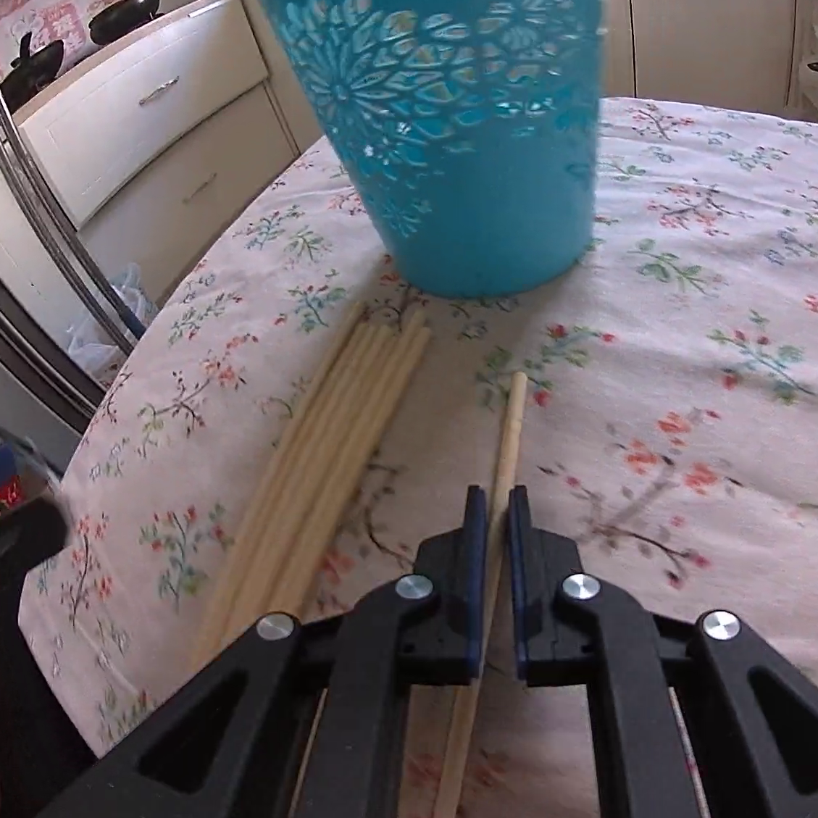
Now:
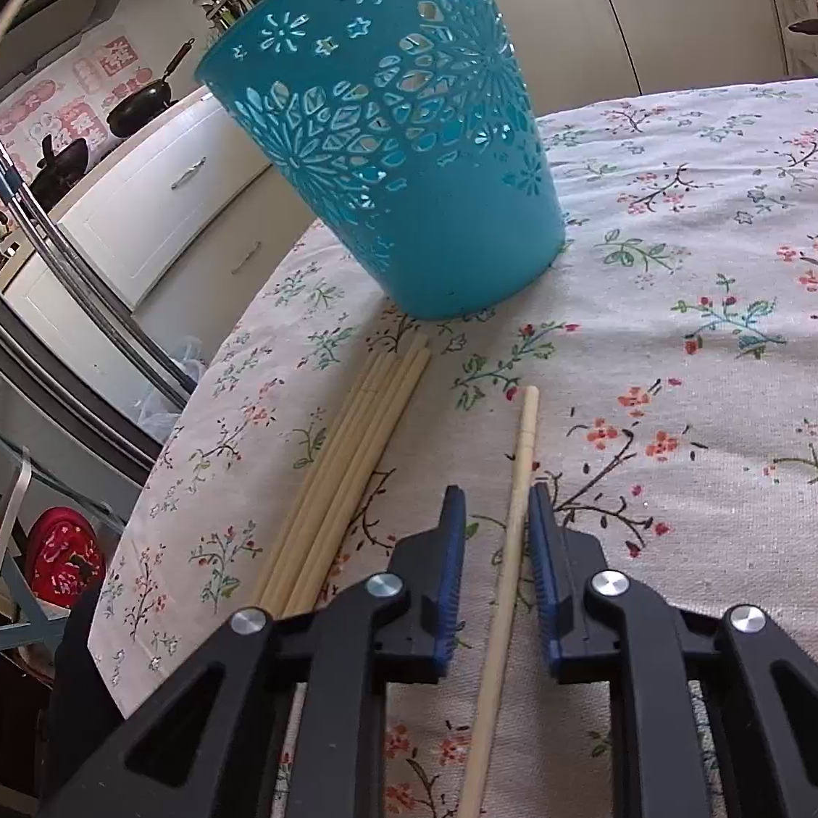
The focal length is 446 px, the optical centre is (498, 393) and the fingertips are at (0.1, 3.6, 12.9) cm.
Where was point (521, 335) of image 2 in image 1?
[551, 335]
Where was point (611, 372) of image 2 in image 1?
[651, 394]
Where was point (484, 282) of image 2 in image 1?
[517, 270]
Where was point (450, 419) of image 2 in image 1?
[471, 418]
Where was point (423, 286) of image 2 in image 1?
[449, 261]
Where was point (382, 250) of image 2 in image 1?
[415, 213]
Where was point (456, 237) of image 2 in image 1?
[502, 217]
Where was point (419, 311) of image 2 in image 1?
[433, 285]
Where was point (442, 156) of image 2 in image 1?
[519, 127]
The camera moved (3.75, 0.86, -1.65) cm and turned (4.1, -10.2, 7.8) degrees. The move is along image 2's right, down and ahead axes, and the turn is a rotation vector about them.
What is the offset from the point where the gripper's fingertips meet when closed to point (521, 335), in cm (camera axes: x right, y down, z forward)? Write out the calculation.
Same point in image 1: (551, 335)
Lens distortion: small
With the camera's turn undone = (551, 335) rotated by (-4.1, 10.2, -7.8) degrees = (627, 353)
Disparity in x = 627 - 521 = 106 px
Pixels from centre = 627 - 498 = 129 px
Depth = (focal length * move right - pixels from centre * move ahead) / disparity = (446 * 3.75 - 129 * (-1.65)) / 106 = (1672.5 - (-212.85)) / 106 = 1885.35 / 106 = 17.8 cm
Right of the camera = (x - centre x) * depth / focal length = (521 - 498) * 17.8 / 446 = 0.9 cm
Down from the camera = (y - centre y) * depth / focal length = (335 - 393) * 17.8 / 446 = -2.3 cm
Offset = (right, down, depth) - fingertips = (0.9, -2.3, 17.8) - (0.1, 3.6, 12.9) = (0.8, -5.9, 4.9) cm
If I closed now, would that point be between the fingertips? no
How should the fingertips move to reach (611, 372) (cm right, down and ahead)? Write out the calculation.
Same point in image 1: (651, 394)
Lens distortion: small
With the camera's turn undone = (651, 394) rotated by (-4.1, 10.2, -7.8) degrees = (747, 399)
Disparity in x = 747 - 611 = 136 px
Pixels from centre = 747 - 498 = 249 px
Depth = (focal length * move right - pixels from centre * move ahead) / disparity = (446 * 3.75 - 249 * (-1.65)) / 136 = (1672.5 - (-410.85)) / 136 = 2083.35 / 136 = 15.3 cm
Right of the camera = (x - centre x) * depth / focal length = (611 - 498) * 15.3 / 446 = 3.9 cm
Down from the camera = (y - centre y) * depth / focal length = (372 - 393) * 15.3 / 446 = -0.7 cm
Offset = (right, down, depth) - fingertips = (3.9, -0.7, 15.3) - (0.1, 3.6, 12.9) = (3.8, -4.3, 2.4) cm
If I closed now, would that point be between the fingertips? no
